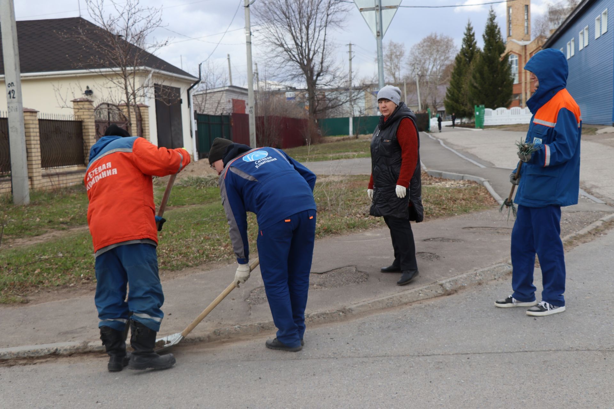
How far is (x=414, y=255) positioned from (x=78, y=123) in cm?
1350

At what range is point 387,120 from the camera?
505 centimetres

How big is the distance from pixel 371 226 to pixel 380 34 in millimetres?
3133

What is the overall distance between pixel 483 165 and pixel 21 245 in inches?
490

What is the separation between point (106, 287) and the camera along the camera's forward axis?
3.62 m

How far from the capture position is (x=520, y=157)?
4.10m

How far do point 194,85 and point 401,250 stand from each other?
789 inches

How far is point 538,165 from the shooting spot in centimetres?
415

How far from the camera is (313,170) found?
1809cm

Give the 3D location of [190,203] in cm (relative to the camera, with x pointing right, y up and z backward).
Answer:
(-268, 2, -1193)

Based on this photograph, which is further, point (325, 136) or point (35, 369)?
point (325, 136)

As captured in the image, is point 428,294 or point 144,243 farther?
point 428,294

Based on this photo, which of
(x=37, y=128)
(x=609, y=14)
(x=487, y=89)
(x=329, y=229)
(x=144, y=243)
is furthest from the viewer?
(x=487, y=89)

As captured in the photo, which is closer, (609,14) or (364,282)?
(364,282)

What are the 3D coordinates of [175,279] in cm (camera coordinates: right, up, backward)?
(-149, -84, -587)

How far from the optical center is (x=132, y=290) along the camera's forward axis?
3.58 metres

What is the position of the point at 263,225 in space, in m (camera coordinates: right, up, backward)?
(-0.30, -0.15, -3.62)

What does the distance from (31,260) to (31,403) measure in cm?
385

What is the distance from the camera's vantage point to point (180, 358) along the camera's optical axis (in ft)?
12.8

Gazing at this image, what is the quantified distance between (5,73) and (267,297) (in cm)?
1056

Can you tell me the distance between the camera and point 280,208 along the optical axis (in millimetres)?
3562

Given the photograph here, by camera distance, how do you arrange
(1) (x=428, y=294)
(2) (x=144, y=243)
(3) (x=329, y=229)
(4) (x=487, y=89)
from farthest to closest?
(4) (x=487, y=89) > (3) (x=329, y=229) > (1) (x=428, y=294) > (2) (x=144, y=243)

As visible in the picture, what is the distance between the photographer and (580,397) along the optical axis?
115 inches
